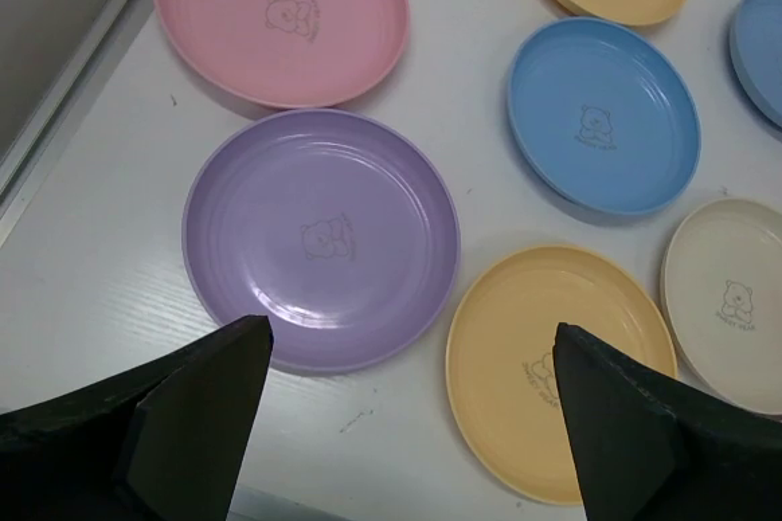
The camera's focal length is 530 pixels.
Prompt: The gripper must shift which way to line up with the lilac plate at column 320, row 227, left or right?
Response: It's left for the lilac plate at column 320, row 227.

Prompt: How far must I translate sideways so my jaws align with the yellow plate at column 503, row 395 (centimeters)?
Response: 6.2 cm right.

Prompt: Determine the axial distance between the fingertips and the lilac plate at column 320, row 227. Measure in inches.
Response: About 7.8 in.

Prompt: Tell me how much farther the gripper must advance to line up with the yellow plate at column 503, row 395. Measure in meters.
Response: Around 0.105 m forward.

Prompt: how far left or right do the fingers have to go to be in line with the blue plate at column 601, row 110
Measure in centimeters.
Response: Best guess: 16.6 cm right.

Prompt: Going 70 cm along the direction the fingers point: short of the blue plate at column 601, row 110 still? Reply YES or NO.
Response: NO

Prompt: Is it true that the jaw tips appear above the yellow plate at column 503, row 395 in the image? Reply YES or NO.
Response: YES.

